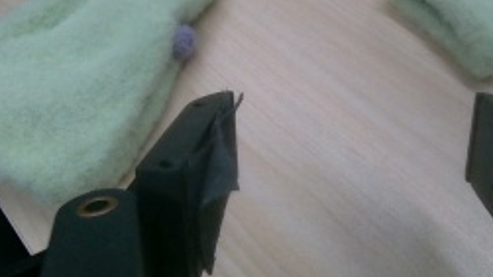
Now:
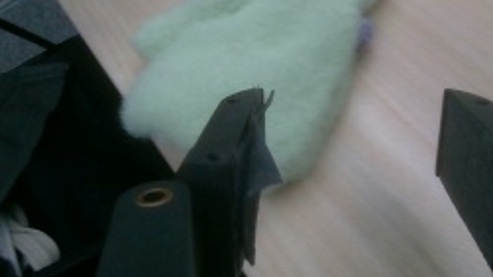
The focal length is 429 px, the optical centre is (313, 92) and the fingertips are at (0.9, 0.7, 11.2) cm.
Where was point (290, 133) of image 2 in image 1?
[92, 142]
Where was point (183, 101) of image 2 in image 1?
out of view
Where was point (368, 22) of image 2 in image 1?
[189, 30]
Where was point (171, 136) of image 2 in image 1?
out of view
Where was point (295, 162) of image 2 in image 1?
[95, 170]
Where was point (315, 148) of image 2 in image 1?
[118, 155]
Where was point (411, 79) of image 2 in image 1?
[233, 82]
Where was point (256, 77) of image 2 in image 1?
[59, 90]
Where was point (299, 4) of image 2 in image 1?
[116, 16]
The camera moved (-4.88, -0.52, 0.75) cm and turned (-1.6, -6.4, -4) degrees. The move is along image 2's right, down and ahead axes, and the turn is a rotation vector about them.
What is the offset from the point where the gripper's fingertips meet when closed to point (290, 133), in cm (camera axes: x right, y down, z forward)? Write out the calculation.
In image 1: (92, 142)
Lens distortion: small
Without the rotation = (92, 142) rotated by (1.6, 6.4, 4) degrees = (148, 115)
Parallax in x = 148 - 290 = -142 px
Pixels from centre = 148 - 313 = -165 px
Depth = (focal length * move right - pixels from centre * move ahead) / parallax = (429 * (-4.88) - (-165) * 0.75) / (-142) = (-2093.52 - (-123.75)) / (-142) = -1969.77 / (-142) = 13.9 cm
Right of the camera = (x - centre x) * depth / focal length = (290 - 313) * 13.9 / 429 = -0.7 cm
Down from the camera = (y - centre y) * depth / focal length = (133 - 92) * 13.9 / 429 = 1.3 cm
Offset = (right, down, depth) - fingertips = (-0.7, 1.3, 13.9) - (0.9, 0.7, 11.2) = (-1.6, 0.6, 2.7) cm
Between the fingers? no
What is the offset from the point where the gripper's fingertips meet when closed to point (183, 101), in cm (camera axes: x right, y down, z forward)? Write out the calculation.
In image 1: out of view, so can't triangulate
Depth by eye ≈ 13.7 cm
Right of the camera = (x - centre x) * depth / focal length = (183 - 313) * 13.7 / 429 = -4.2 cm
Down from the camera = (y - centre y) * depth / focal length = (101 - 92) * 13.7 / 429 = 0.3 cm
Offset = (right, down, depth) - fingertips = (-4.2, 0.3, 13.7) - (0.9, 0.7, 11.2) = (-5.1, -0.4, 2.5) cm
Between the fingers? no
